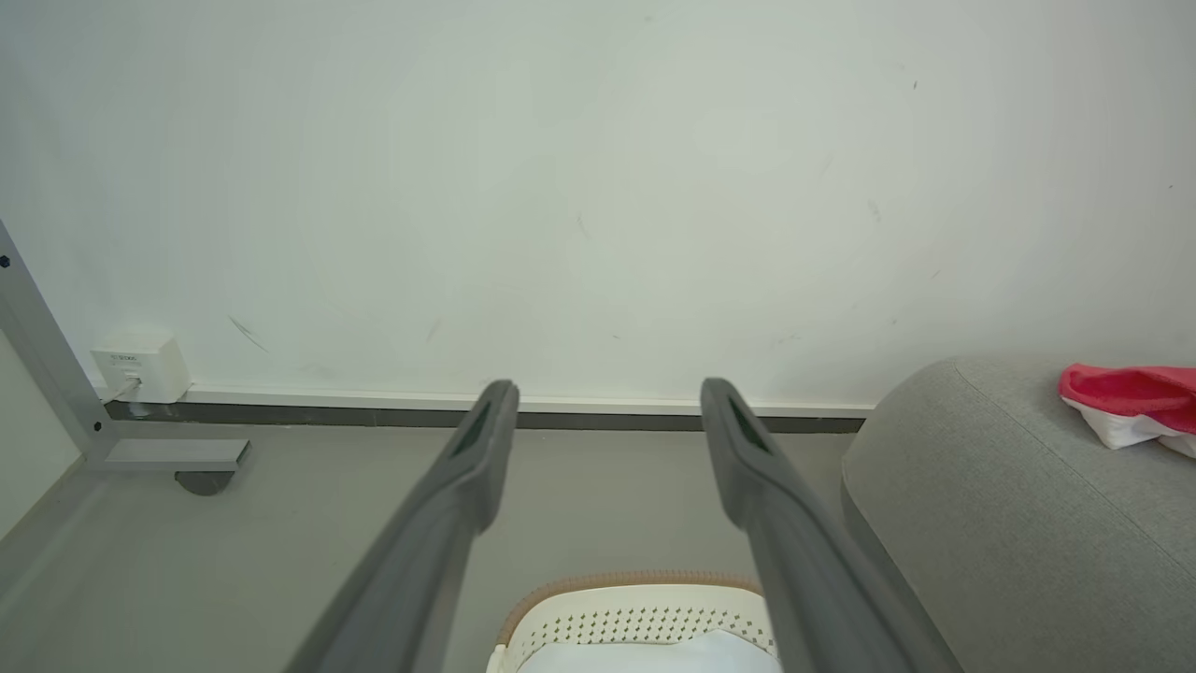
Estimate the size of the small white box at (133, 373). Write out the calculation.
True size ≈ 10.7 cm
Opposite edges: (107, 384), (181, 355)
Size in pixels = √((181 - 107)² + (384 - 355)²) = 79 px
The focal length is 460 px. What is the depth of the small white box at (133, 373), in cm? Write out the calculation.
Depth = focal length × true size / size in pixels = 460 × 10.7 / 79 = 62.3 cm
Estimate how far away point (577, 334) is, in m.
0.721
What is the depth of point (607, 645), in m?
0.490
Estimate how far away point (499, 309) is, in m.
0.682
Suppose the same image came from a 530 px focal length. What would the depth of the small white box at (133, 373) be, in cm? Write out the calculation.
Depth = focal length × true size / size in pixels = 530 × 10.7 / 79 = 71.8 cm
